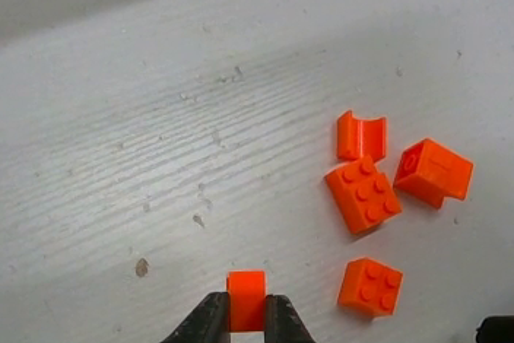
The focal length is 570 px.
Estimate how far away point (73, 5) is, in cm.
19.0
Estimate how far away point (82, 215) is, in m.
0.180
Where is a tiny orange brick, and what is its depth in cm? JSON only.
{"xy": [247, 299], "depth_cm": 15.4}
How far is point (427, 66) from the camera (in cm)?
23.6
